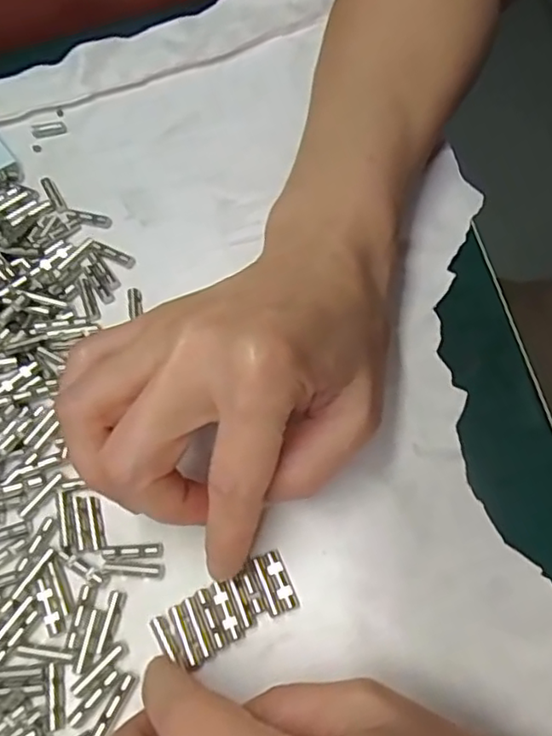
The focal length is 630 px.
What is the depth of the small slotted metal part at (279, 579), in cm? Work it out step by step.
Edge pixels: (271, 551), (288, 611)
True size ≈ 2.1 cm
Size in the image = √((288 - 271)² + (611 - 551)²) = 62 px
Distance = focal length · true size / size in the image = 630 · 2.1 / 62 = 21.3 cm
